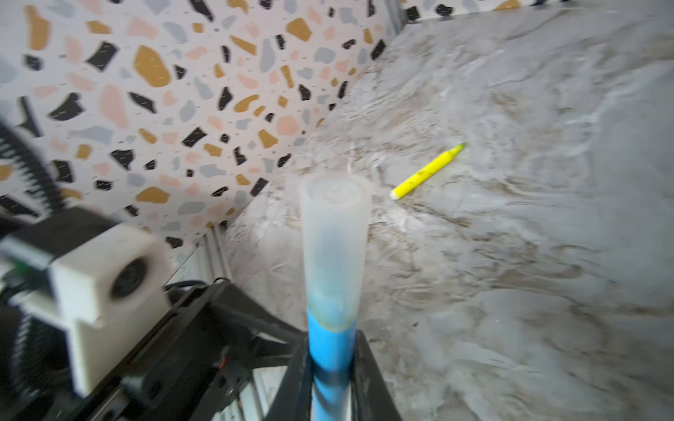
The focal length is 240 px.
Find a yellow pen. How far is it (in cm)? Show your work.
Pixel: (443, 160)
Edges: (391, 198), (464, 143)
Size in the image = √((464 - 391)² + (198 - 143)²) = 91 px
Actual size ≈ 12.6 cm
Depth = focal length × actual size / size in the image = 240 × 12.6 / 91 = 33.2 cm
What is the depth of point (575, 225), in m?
0.23
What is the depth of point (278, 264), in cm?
43.1
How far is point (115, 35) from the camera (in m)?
0.42
